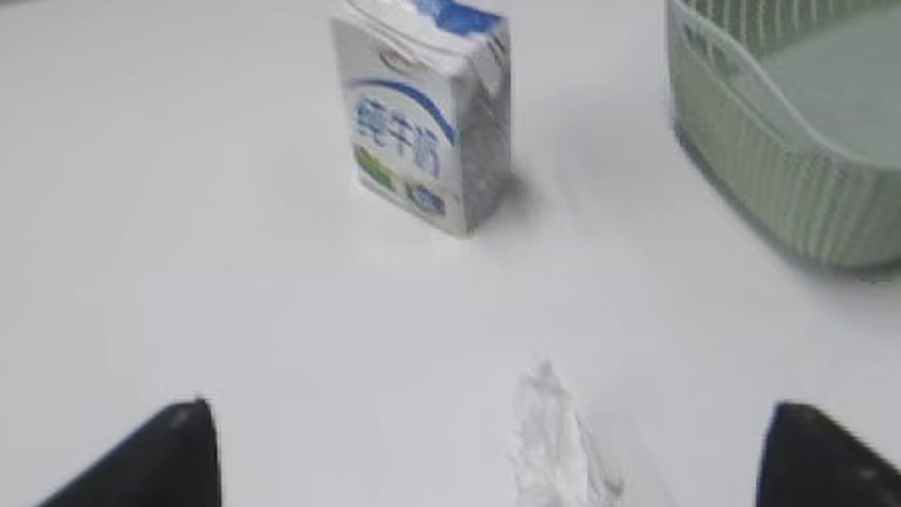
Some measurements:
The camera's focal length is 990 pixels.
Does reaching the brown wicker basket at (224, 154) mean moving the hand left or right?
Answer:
Brown wicker basket not found.
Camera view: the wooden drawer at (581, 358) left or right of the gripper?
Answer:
No wooden drawer in view.
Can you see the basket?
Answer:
Yep.
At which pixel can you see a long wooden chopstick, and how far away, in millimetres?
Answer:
Not found.
